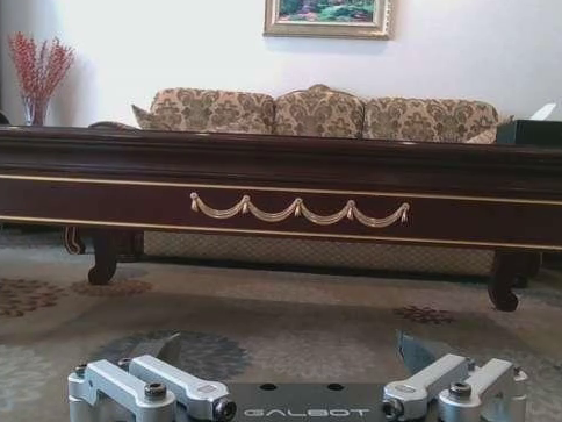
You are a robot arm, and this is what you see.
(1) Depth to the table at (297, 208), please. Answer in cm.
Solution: Its depth is about 95.3 cm.
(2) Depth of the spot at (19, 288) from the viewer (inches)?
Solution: Around 61.5 in.
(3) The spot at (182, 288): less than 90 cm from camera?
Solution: Nope
